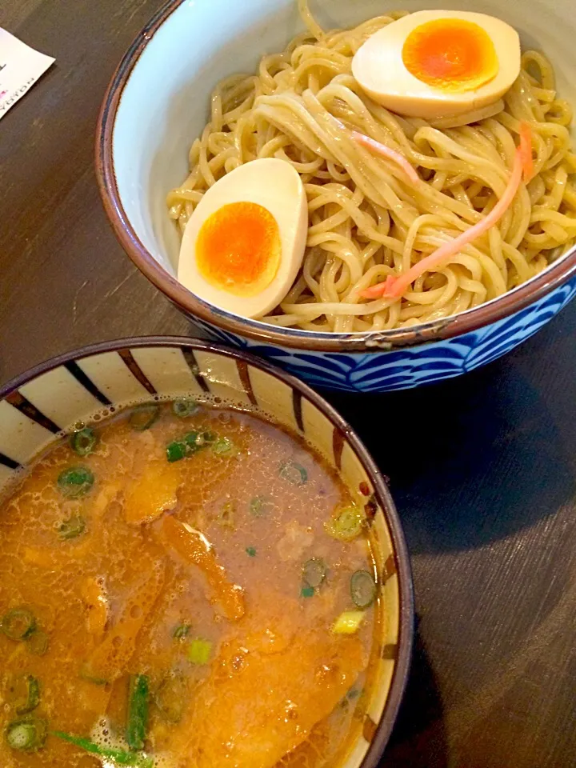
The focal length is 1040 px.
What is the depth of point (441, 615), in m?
0.315
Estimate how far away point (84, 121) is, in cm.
41.4
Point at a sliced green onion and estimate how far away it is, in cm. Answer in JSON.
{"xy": [138, 711], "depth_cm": 29.7}
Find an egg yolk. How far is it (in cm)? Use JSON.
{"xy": [450, 54], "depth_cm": 33.6}
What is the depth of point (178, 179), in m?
0.362
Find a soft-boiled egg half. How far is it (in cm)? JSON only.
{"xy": [438, 63], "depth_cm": 33.6}
